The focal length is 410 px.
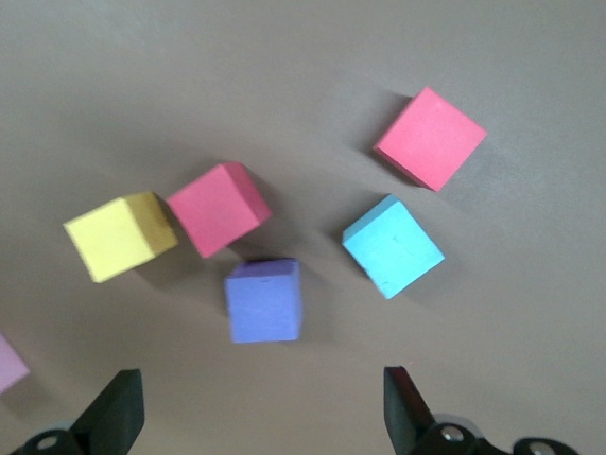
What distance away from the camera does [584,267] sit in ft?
1.256

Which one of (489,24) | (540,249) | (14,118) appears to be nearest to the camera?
(489,24)

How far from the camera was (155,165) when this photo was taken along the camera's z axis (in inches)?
15.96

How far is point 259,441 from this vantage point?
448 millimetres

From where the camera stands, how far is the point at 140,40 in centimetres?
38.4

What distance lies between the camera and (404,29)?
1.189ft

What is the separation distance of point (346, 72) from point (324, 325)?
0.803 feet

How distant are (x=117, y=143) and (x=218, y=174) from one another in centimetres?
13.7

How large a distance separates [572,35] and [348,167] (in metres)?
0.217

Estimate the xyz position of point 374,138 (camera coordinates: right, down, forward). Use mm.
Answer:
(66, -83, 382)

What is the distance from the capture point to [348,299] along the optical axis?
0.411 metres

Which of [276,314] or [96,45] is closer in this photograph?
[276,314]

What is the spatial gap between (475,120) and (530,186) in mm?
78

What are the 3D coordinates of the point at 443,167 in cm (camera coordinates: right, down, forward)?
(10.9, -4.7, 32.4)

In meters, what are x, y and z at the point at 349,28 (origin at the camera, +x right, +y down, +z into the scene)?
(0.042, -0.179, 0.366)

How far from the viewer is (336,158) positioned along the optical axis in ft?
1.273

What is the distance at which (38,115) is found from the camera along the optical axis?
0.406 m

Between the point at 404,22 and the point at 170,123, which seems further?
the point at 170,123

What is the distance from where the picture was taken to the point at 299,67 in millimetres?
376

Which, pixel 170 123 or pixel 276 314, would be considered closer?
pixel 276 314

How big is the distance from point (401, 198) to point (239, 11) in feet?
0.753

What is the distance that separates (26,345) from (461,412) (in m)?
0.479

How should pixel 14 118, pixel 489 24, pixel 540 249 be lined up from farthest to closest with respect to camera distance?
pixel 14 118 → pixel 540 249 → pixel 489 24
